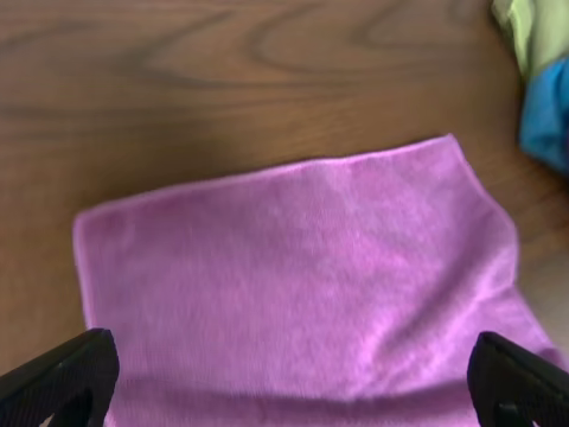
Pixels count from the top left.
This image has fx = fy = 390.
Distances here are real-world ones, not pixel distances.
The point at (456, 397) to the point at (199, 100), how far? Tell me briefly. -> Best guess: 27.7 centimetres.
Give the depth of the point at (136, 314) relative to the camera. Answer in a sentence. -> The camera is 22.2 centimetres from the point at (136, 314).
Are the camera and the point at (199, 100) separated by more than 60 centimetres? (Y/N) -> N.
